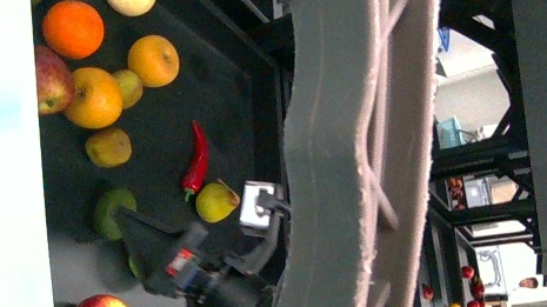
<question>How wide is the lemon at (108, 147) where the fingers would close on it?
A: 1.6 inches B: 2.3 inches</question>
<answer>B</answer>
